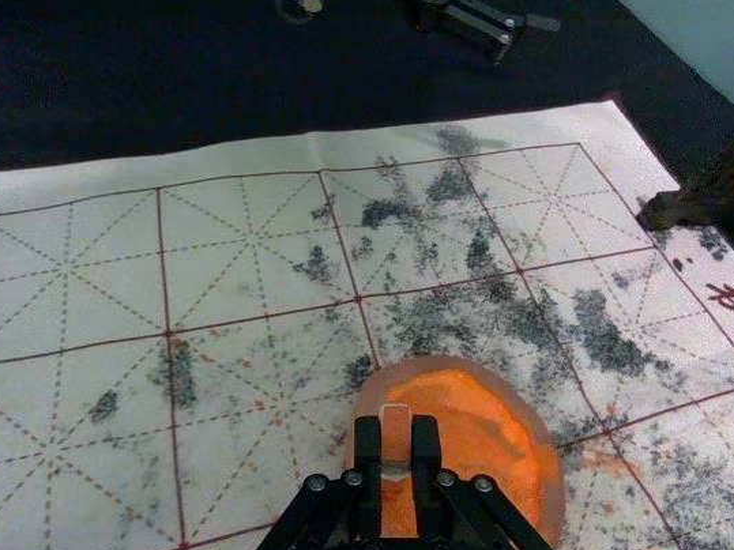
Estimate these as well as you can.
(1) Find the distance between the orange ink dish at (553, 494) and the small orange-ended block at (396, 430). Measure in inches.
Solution: 4.3 in
(2) Distance of the small orange-ended block at (396, 430) from the lens, in inches?
Solution: 6.1 in
(3) Which is nearer in depth, the spot at pixel (715, 2) or the orange ink dish at (553, 494)?
Solution: The orange ink dish at (553, 494)
(4) Camera distance of the spot at pixel (72, 252), in inches?
Solution: 11.5 in
(5) Estimate the distance between the camera and the spot at pixel (215, 41). Measure in inches.
Solution: 16.5 in
(6) Is the spot at pixel (534, 464) further away from the camera than the spot at pixel (202, 292)? True or false?
Solution: False
(7) From this vantage point, how far off is the spot at pixel (609, 110), in inches?
Solution: 16.4 in
